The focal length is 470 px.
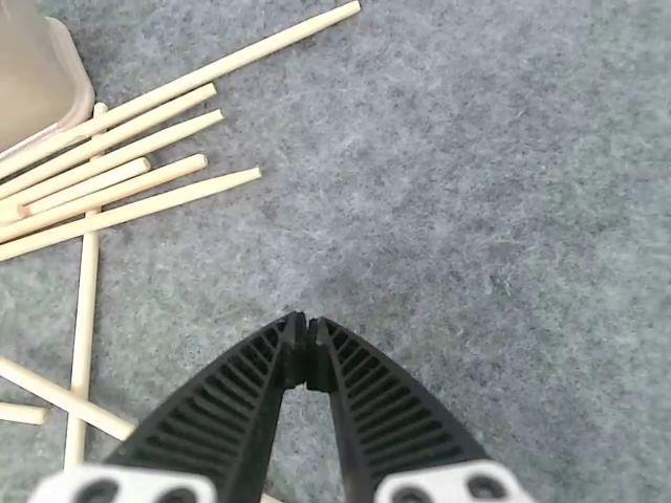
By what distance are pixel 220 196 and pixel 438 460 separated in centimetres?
13.3

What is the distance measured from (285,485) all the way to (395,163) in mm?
115

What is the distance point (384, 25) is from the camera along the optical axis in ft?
0.634

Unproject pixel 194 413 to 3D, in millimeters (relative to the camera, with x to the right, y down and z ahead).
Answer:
(-28, 30, 89)

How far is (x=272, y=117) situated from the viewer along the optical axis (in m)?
0.189

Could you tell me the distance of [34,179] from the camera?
0.638 ft

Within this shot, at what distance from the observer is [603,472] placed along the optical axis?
135 mm

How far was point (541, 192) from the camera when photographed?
0.532ft

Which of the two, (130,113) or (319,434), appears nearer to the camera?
(319,434)

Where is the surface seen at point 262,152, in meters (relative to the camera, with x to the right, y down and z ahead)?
(-0.033, -0.039, 0.185)

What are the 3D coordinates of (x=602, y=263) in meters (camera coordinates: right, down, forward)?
(0.082, 0.004, 0.152)

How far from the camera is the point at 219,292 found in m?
0.171

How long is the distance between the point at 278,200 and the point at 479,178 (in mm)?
74

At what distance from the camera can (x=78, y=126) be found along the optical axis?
195 mm

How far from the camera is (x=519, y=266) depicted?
0.156 m

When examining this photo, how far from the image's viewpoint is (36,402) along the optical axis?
17.0 centimetres

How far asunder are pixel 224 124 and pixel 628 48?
155mm

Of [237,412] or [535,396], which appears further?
[535,396]

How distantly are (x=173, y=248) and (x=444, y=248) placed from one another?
0.329 ft

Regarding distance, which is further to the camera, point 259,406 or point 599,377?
point 599,377

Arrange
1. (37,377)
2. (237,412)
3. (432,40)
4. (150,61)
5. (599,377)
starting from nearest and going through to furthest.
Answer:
(237,412) → (599,377) → (37,377) → (432,40) → (150,61)

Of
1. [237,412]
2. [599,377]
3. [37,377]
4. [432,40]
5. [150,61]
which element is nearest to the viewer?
[237,412]

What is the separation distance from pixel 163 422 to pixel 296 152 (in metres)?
0.120
